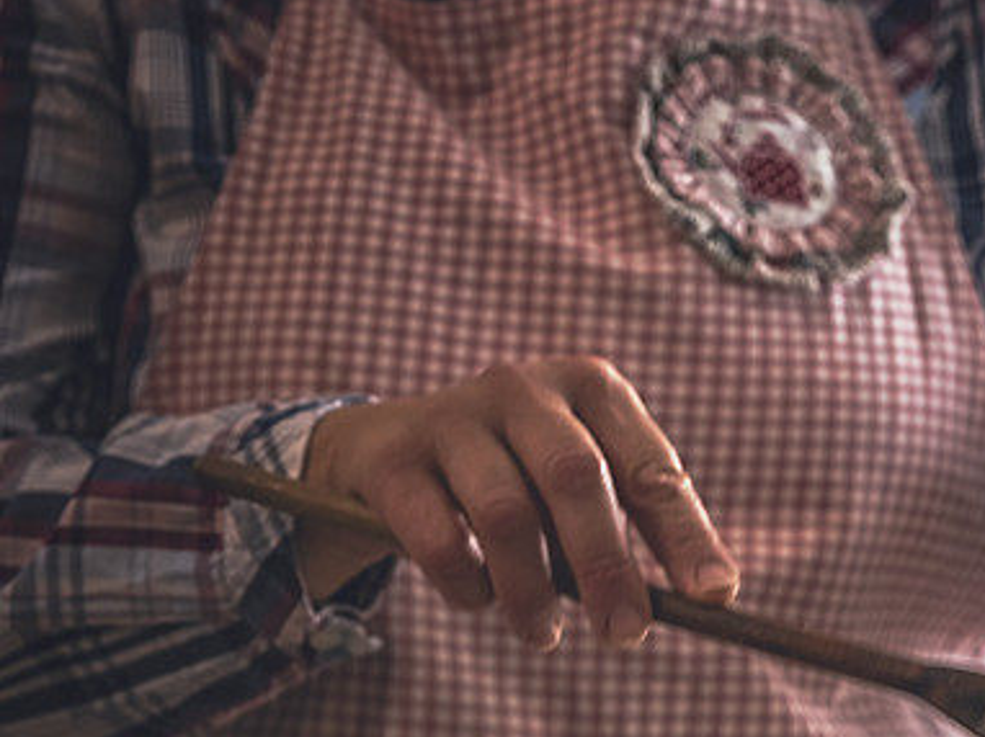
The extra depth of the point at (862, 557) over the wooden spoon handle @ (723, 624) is 0.30 m.
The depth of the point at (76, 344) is 1.32 m.
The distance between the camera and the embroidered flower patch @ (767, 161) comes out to 1.35 m.
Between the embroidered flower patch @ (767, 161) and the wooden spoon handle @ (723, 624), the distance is 0.37 m.
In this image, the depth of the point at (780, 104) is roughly 1.37 m.
